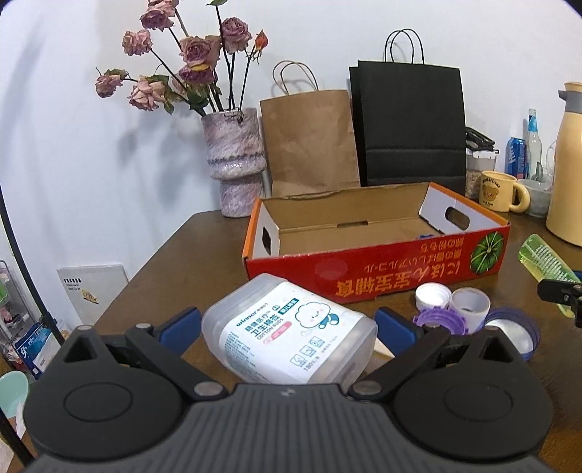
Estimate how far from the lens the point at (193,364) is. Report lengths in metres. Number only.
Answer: 0.231
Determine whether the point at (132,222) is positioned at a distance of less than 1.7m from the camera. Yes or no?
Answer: Yes.
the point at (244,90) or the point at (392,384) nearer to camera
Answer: point at (392,384)
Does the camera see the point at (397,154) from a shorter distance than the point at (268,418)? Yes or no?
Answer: No.
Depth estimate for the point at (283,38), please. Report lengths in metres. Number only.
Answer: 0.531
